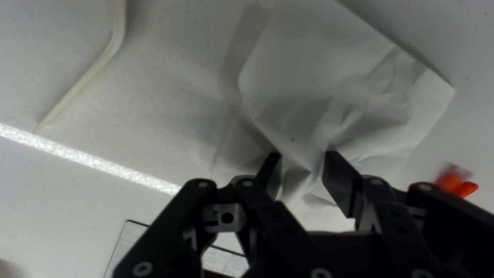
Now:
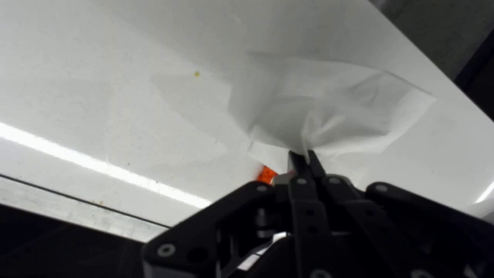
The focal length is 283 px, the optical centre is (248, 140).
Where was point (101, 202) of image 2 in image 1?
hidden
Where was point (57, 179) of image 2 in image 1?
hidden
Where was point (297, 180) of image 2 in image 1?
on the gripper
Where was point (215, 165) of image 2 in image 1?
hidden
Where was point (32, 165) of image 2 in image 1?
hidden
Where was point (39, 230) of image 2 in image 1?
out of view
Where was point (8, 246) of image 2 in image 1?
out of view
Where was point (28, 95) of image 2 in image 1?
[194, 158]
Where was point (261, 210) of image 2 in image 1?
on the gripper
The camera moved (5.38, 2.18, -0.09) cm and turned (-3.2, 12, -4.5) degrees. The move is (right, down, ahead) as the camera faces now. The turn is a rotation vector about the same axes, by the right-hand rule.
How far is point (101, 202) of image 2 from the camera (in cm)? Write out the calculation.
In image 1: hidden, so can't triangulate
Depth ≈ 18.5 cm
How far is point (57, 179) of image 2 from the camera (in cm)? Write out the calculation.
In image 1: hidden, so can't triangulate
Depth ≈ 17.2 cm
